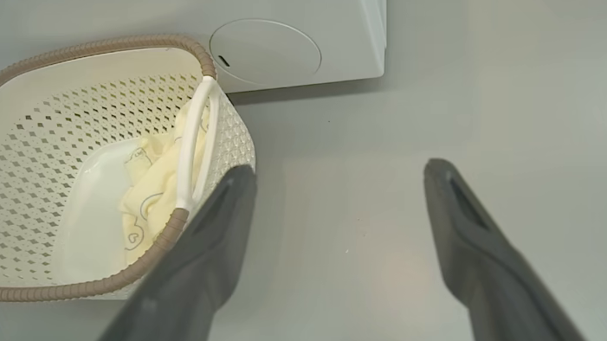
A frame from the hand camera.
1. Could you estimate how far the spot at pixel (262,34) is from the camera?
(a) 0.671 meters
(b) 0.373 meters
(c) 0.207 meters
b
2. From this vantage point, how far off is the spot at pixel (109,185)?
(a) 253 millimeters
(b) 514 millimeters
b
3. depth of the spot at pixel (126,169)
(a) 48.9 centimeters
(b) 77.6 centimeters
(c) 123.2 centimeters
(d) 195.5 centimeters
a
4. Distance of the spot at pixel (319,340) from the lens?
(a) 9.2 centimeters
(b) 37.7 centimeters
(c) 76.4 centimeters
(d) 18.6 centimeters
b
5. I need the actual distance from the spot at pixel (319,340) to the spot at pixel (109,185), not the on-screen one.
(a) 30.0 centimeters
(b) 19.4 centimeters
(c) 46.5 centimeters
a
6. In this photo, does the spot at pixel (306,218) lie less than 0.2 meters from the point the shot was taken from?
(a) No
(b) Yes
a
